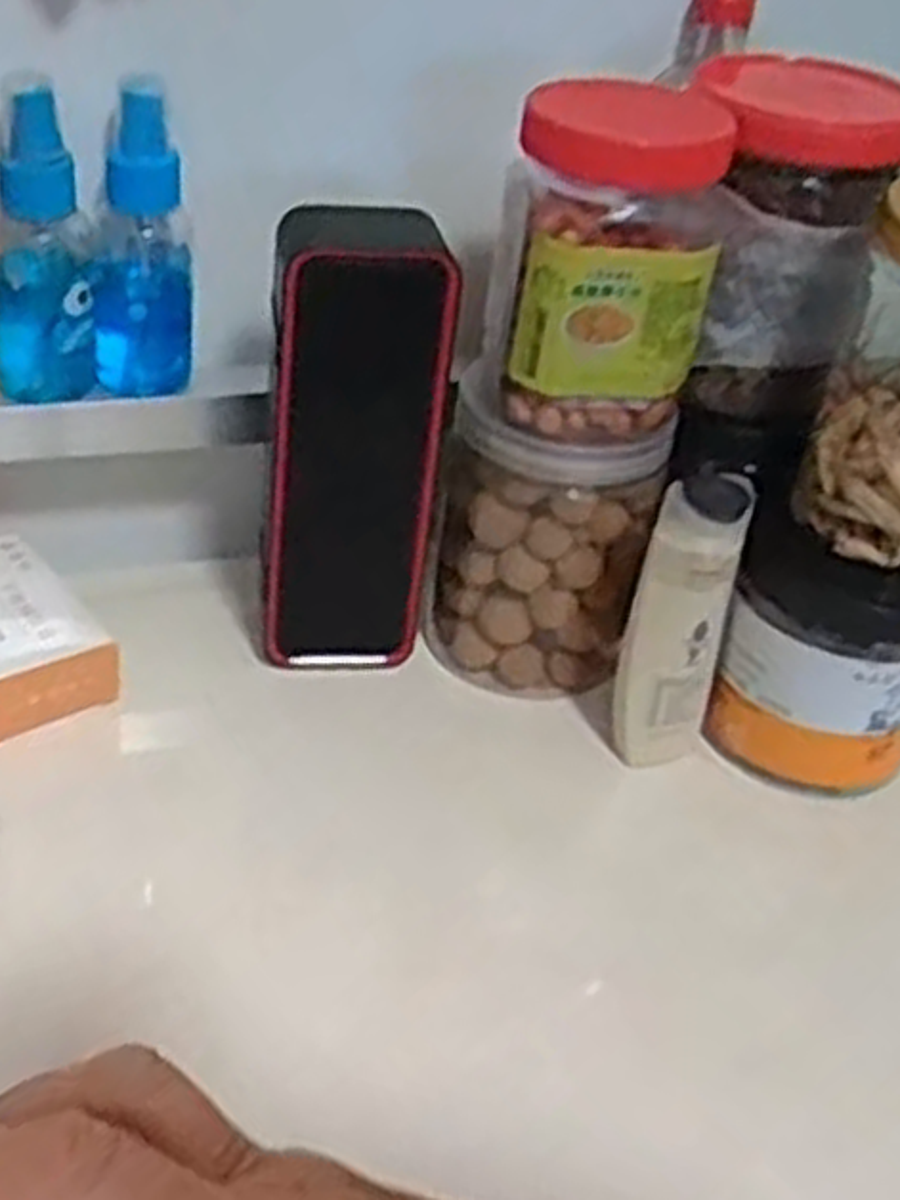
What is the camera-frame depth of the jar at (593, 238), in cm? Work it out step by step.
Edge pixels: (636, 81), (574, 444)
Physical size across the view ≈ 13.1 cm
Size in pixels = √((636 - 574)² + (444 - 81)²) = 368 px
Focal length ≈ 1420 px
Distance = focal length × physical size / size in pixels = 1420 × 13.1 / 368 = 50.5 cm
